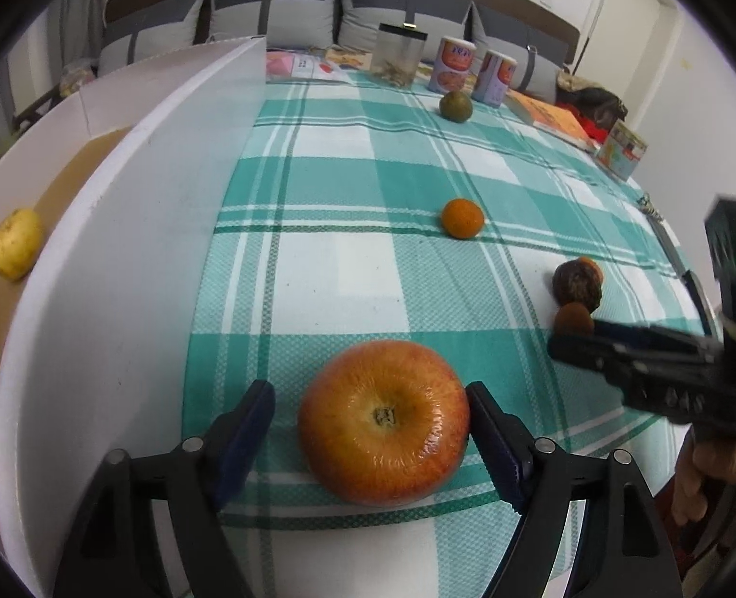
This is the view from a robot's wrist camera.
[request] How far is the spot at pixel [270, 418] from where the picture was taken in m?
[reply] 0.101
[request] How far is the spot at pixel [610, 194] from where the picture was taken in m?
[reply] 0.364
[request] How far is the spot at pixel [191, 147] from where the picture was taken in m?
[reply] 0.124
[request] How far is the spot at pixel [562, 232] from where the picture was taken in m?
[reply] 0.253
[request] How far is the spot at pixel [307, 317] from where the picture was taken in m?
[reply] 0.160
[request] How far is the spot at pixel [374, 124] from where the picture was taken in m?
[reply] 0.306
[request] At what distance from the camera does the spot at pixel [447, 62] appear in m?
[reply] 0.383
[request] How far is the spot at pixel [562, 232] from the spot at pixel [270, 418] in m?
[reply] 0.304
